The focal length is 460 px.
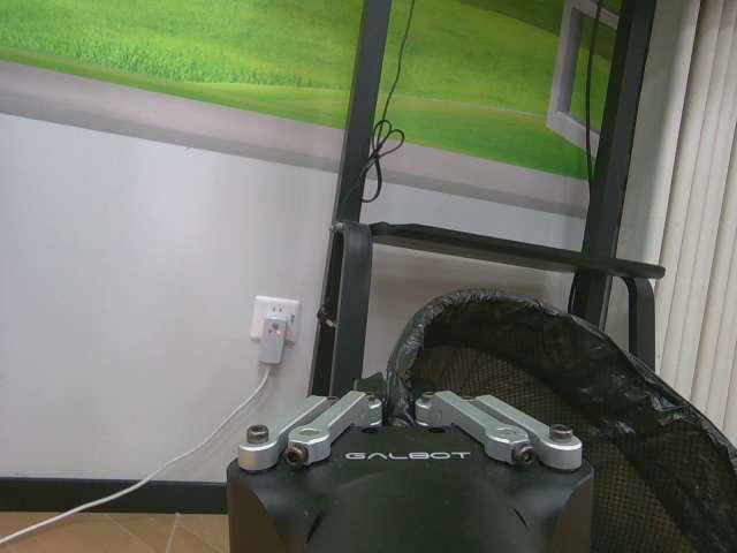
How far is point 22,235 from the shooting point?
775 mm

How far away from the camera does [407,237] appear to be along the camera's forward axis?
624 mm

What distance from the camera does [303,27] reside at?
85.1 cm

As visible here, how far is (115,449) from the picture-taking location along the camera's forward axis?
836 mm

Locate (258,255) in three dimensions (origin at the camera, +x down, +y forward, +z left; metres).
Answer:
(-0.052, 0.866, 0.214)

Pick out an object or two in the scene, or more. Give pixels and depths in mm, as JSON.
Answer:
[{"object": "trash bin", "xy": [542, 392], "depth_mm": 295}]

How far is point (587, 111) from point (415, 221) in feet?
1.537

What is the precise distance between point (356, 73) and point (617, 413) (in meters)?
0.660

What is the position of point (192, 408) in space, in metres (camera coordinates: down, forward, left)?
(0.240, 0.861, 0.339)

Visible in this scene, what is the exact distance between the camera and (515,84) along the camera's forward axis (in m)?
0.956

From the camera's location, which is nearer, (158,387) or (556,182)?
(158,387)

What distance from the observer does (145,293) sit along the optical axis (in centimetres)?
82.7

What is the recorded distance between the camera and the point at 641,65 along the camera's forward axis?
87.9 centimetres

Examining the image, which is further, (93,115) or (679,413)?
(93,115)

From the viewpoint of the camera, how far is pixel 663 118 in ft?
2.941

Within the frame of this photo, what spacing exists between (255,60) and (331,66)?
142 millimetres

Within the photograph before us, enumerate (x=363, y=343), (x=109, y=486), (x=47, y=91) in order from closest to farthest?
(x=363, y=343), (x=47, y=91), (x=109, y=486)

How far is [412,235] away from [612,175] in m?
0.519
